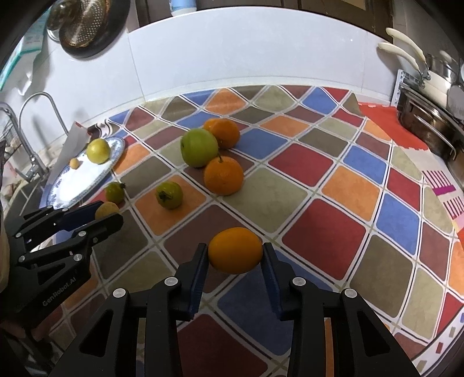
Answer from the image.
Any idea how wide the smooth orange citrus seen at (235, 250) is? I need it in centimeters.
Approximately 3.3 cm.
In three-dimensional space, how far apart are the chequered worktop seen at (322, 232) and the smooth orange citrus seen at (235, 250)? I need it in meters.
Approximately 0.096 m.
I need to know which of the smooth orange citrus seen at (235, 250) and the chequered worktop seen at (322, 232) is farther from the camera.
The chequered worktop.
